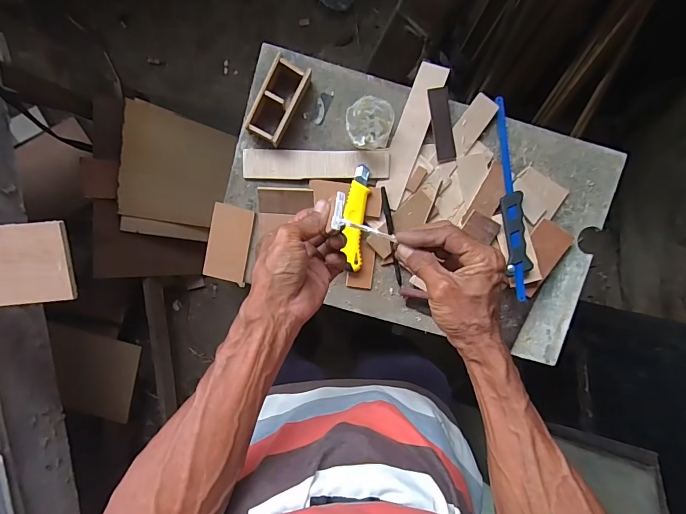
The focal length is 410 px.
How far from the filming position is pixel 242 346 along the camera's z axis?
1.079ft

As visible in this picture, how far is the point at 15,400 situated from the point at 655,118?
55.31 inches

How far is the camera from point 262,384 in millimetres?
331

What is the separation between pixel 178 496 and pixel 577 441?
840 millimetres

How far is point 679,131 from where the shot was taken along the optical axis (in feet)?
3.165

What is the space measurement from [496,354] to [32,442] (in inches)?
25.57

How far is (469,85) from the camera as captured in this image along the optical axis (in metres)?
1.120

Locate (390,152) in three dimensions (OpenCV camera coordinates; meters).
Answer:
(0.070, -0.152, 0.616)

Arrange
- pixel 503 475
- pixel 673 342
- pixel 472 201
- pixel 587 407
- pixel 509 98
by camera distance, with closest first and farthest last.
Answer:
pixel 503 475, pixel 472 201, pixel 673 342, pixel 587 407, pixel 509 98

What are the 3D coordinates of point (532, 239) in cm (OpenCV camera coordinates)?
(28.5, -2.4, 62.0)

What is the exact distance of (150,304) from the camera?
1.027 m

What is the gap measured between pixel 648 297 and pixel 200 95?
4.446 ft

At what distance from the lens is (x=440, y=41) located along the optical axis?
110.0 centimetres

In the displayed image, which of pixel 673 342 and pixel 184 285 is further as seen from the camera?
pixel 184 285

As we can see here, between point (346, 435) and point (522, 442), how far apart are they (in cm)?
14.9

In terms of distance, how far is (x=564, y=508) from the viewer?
301mm

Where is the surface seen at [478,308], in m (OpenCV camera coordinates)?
(0.114, 0.045, 0.342)

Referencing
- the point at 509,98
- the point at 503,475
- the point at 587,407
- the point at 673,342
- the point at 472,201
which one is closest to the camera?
the point at 503,475

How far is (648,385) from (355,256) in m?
0.619

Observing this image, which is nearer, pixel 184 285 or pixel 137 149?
pixel 137 149

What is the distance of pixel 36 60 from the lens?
0.738 m

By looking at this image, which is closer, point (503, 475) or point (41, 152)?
point (503, 475)

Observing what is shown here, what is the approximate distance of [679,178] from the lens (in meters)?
0.978
